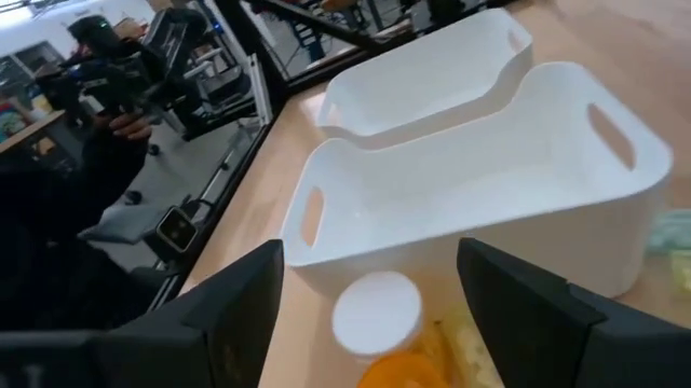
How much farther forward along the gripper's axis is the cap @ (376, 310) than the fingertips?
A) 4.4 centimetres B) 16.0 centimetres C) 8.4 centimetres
A) 4.4 centimetres
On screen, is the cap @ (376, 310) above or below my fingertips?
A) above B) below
B) below
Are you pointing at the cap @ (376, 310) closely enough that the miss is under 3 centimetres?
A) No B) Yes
A) No
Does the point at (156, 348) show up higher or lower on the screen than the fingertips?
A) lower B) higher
A) lower
